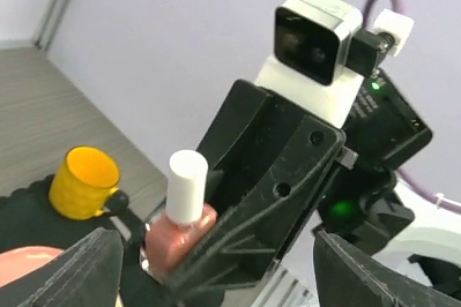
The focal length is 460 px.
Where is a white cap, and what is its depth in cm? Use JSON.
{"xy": [188, 166], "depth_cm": 18.6}
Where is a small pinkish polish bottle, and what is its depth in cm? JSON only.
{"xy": [186, 221], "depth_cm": 19.8}
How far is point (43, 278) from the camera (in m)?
0.10
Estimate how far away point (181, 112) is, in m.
0.91
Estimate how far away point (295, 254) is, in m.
0.93
